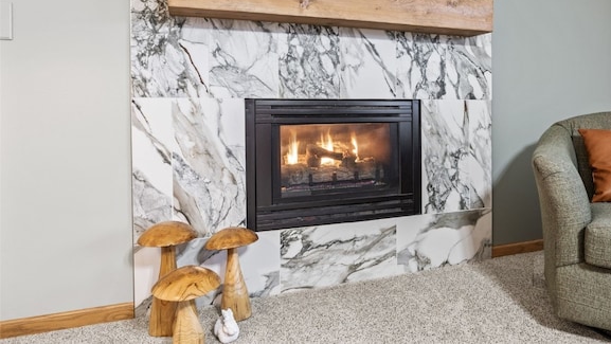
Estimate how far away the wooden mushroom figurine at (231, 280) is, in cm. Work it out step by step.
Edges: (245, 227), (236, 321)
Actual size: about 39.1 cm
Size in pixels = sqrt((245 - 236)^2 + (321 - 227)^2) = 94 px
Focal length: about 420 px
Depth = focal length * actual size / size in pixels = 420 * 39.1 / 94 = 174.7 cm
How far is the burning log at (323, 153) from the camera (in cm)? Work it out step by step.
Edges: (307, 156), (343, 156)
Actual size: about 18.1 cm
Size in pixels = 343 - 307 = 36 px
Depth = focal length * actual size / size in pixels = 420 * 18.1 / 36 = 211.2 cm
